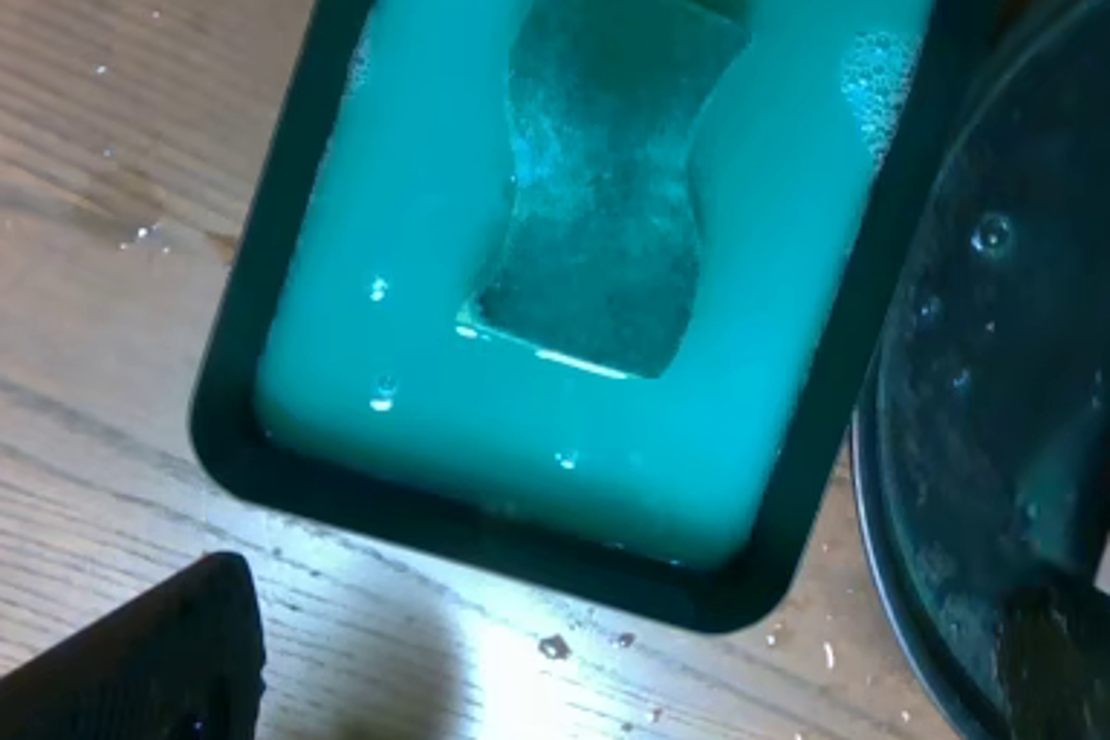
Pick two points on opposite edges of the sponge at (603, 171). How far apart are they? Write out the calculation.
True size ≈ 5.7 cm
Edges: (511, 153), (692, 190)
Size in the image = √((692 - 511)² + (190 - 153)²) = 185 px
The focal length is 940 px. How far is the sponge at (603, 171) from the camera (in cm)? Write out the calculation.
Depth = focal length × true size / size in the image = 940 × 5.7 / 185 = 29.0 cm
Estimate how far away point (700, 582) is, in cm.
31.5
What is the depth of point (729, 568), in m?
0.32
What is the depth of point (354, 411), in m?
0.30
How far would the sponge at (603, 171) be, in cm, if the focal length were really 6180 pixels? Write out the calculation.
Depth = focal length × true size / size in the image = 6180 × 5.7 / 185 = 190.4 cm
